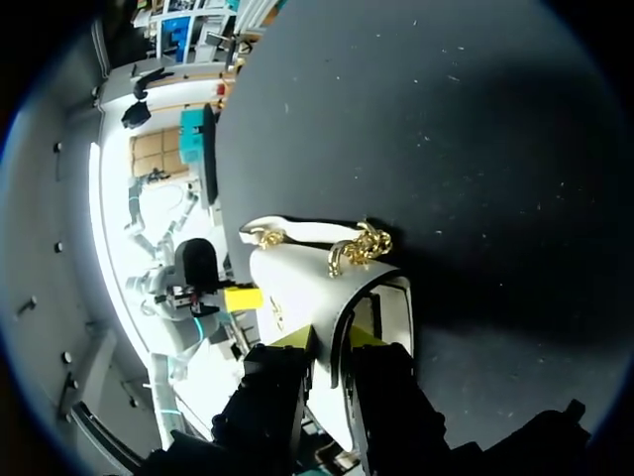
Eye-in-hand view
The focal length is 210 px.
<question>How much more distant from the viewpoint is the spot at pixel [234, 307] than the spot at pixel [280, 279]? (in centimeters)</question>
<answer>The spot at pixel [234, 307] is more remote from the camera than the spot at pixel [280, 279] by 5.2 centimeters.</answer>
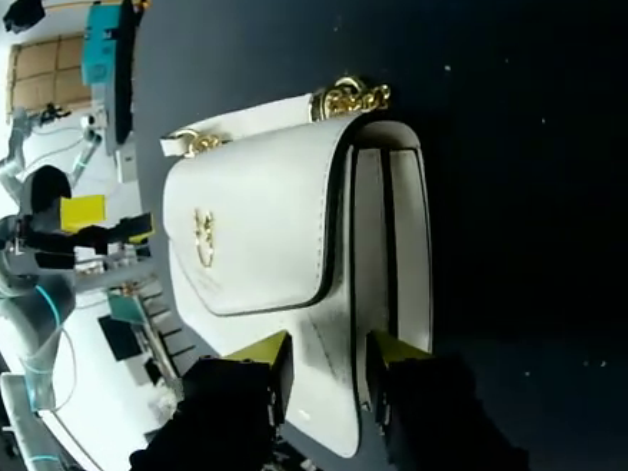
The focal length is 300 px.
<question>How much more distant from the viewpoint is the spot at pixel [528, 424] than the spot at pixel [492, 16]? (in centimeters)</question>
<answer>The spot at pixel [528, 424] is more remote from the camera than the spot at pixel [492, 16] by 2.1 centimeters.</answer>
